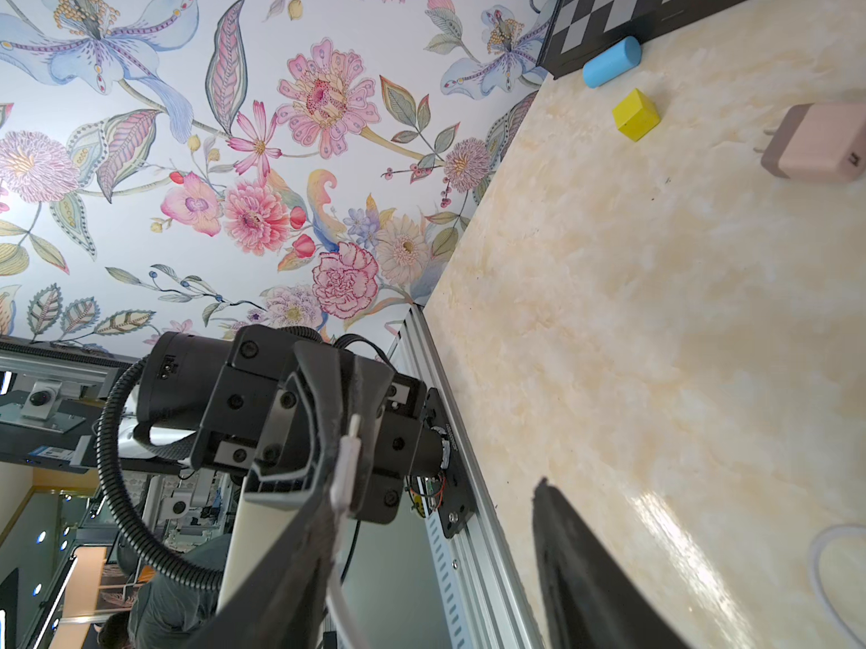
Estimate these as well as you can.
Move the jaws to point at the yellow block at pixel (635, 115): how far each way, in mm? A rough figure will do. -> right 194 mm, up 74 mm
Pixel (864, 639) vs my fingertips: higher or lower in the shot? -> lower
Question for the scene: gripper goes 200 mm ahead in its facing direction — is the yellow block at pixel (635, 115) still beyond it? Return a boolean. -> true
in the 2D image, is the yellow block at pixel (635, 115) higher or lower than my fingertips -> higher
